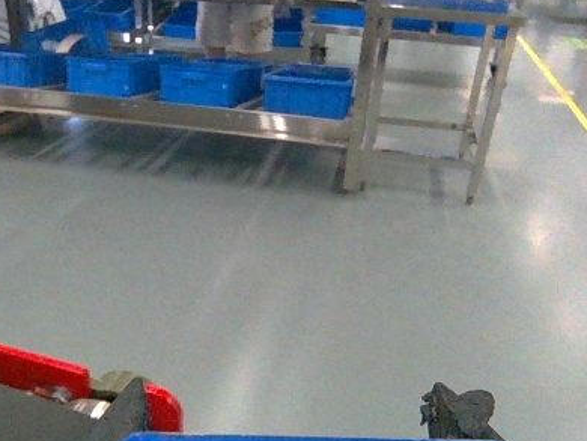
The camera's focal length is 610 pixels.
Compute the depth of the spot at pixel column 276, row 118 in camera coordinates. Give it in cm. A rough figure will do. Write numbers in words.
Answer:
Two hundred fifty-nine centimetres
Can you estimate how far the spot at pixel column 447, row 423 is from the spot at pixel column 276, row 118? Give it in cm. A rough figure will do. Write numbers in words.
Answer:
Two hundred fifty-two centimetres
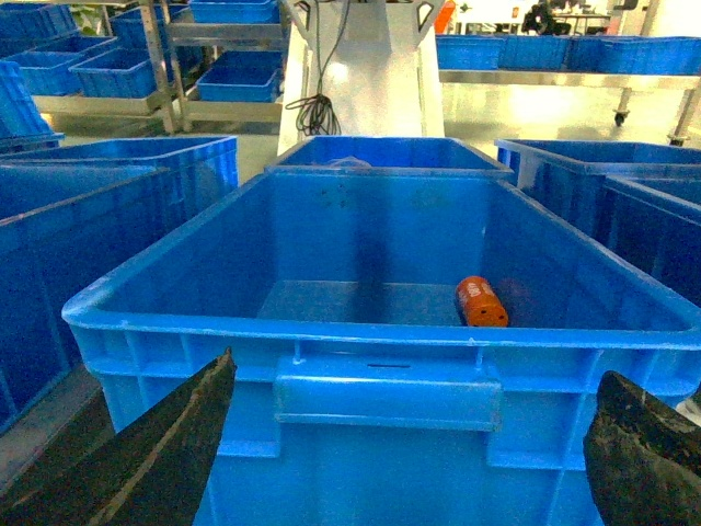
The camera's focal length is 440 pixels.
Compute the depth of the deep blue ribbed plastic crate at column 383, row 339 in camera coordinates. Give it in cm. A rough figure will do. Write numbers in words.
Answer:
Nineteen centimetres
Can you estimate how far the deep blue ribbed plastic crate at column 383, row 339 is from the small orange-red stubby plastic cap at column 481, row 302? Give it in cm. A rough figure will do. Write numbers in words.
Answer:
Thirty-three centimetres
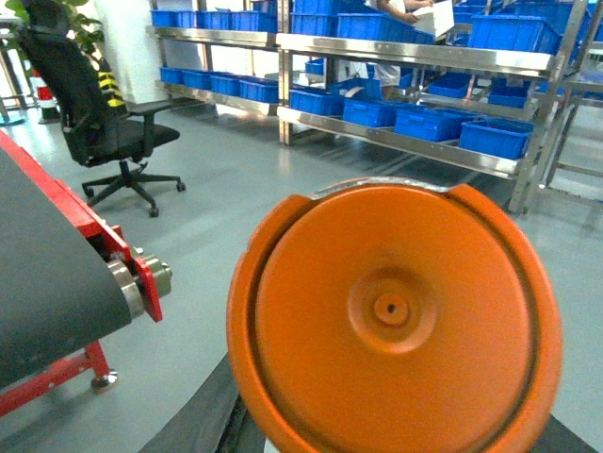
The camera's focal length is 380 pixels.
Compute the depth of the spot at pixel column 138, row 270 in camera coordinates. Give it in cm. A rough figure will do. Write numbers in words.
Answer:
Fifty-one centimetres
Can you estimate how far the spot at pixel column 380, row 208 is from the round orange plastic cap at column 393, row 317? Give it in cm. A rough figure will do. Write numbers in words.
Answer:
Two centimetres
